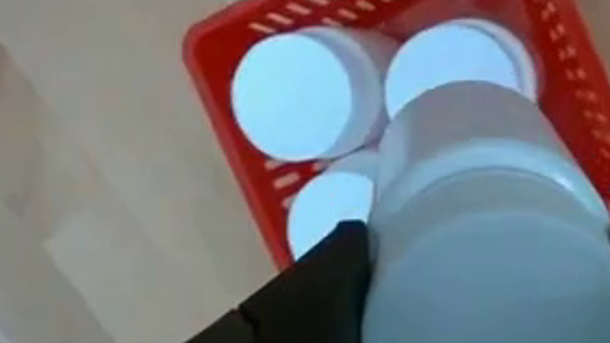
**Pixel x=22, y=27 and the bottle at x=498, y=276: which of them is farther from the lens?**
Pixel x=22, y=27, I'd say.

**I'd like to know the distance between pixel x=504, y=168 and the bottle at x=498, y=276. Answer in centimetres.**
Roughly 1.8cm in a straight line.

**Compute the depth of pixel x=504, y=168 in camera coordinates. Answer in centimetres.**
9.8cm.

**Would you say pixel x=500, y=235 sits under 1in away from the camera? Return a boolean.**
False

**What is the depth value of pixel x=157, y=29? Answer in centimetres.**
29.8cm, roughly.

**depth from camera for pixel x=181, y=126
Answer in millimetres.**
I'd estimate 301mm.

